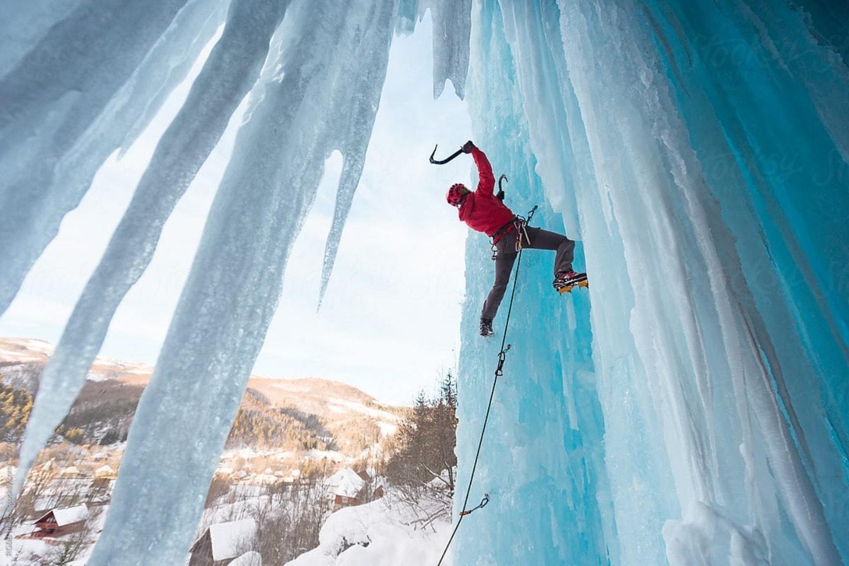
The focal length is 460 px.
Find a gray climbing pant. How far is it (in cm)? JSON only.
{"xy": [511, 257], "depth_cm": 458.2}
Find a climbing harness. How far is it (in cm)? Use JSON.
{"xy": [520, 233], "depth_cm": 446.2}
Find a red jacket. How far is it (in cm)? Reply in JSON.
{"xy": [484, 201], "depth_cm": 459.6}
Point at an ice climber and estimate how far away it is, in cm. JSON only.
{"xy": [507, 234], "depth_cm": 457.4}
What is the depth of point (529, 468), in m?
4.026
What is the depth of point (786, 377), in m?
2.334
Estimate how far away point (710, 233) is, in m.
2.532
